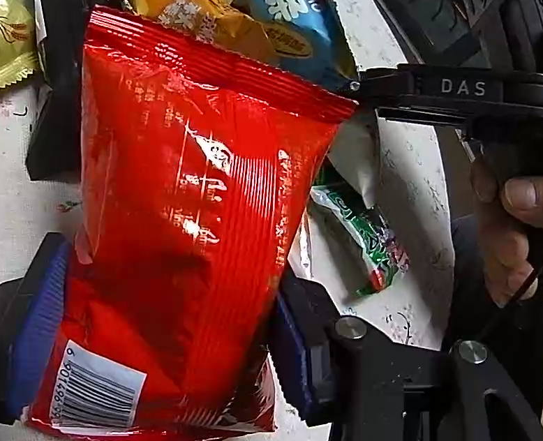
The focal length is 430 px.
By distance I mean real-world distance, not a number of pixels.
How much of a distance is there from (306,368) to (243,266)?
0.027 m

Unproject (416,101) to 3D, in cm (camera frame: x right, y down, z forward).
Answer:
(6.9, -5.0, 18.5)

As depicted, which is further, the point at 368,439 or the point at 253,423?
the point at 253,423

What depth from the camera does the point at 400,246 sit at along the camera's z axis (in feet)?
0.817

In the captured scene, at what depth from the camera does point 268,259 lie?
0.322ft

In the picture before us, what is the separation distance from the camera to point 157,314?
9.5cm

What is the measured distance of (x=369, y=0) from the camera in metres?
0.479

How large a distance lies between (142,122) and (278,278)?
0.156ft

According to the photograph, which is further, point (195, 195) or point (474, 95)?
point (474, 95)

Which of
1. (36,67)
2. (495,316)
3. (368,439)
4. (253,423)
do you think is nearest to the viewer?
(368,439)

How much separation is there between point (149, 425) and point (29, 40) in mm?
144

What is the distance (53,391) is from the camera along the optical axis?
0.094 m

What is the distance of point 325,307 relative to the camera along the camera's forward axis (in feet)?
0.318

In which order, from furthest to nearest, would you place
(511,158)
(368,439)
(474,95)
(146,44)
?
(511,158), (474,95), (146,44), (368,439)

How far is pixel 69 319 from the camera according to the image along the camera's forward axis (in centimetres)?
9.5

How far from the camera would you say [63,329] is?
3.69 inches

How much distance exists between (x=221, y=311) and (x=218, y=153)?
0.035 meters

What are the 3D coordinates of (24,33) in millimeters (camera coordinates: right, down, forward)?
(-93, -70, 133)

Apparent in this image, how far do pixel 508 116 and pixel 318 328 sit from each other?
146 millimetres

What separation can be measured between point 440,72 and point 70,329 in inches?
6.78

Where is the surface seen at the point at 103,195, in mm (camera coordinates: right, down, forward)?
(-36, -5, 89)

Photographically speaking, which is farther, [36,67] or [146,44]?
[36,67]

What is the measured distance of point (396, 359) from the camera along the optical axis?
80 millimetres
